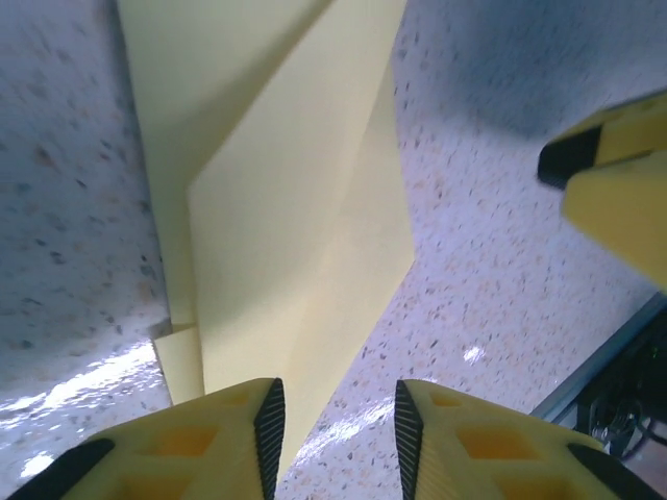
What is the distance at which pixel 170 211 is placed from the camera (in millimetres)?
116

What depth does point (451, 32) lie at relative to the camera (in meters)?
0.169

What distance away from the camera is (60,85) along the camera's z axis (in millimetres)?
96

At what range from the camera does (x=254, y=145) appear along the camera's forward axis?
0.413 feet

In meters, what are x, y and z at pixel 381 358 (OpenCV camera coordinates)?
(0.021, 0.048, 0.179)

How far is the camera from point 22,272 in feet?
0.322

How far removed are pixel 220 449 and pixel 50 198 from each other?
7.8 cm

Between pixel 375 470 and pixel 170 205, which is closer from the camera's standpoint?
pixel 170 205

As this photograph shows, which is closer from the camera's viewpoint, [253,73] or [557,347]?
[253,73]

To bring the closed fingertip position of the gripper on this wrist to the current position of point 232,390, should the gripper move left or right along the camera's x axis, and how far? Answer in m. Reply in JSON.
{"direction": "left", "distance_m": 0.022}

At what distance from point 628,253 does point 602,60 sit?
20.1 centimetres

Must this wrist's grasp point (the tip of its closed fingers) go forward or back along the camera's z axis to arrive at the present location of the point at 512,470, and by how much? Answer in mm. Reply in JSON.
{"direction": "back", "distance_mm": 37}

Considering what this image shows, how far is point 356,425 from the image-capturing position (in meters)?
0.177

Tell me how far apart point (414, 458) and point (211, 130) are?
10.0cm

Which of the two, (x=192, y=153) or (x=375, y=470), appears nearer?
(x=192, y=153)

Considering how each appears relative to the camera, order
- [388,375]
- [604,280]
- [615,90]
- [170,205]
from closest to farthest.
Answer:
[170,205], [388,375], [615,90], [604,280]

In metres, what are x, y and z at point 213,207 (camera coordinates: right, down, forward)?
(-0.036, -0.013, 0.122)

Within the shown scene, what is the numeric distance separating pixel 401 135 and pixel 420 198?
29 mm

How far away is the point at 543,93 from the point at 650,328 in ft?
1.000

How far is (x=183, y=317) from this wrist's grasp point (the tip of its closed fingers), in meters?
0.058

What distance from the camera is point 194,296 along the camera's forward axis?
12.4 cm

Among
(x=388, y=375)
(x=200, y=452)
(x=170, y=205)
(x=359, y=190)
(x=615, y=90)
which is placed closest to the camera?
(x=200, y=452)

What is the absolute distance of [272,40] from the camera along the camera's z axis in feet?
0.407

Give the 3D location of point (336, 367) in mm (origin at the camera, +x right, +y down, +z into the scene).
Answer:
(1, 48, 164)

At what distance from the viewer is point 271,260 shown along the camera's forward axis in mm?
137

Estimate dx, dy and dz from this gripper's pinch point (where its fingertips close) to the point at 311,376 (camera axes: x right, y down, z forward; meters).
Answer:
(-0.010, 0.015, 0.064)

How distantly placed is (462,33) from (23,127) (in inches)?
6.40
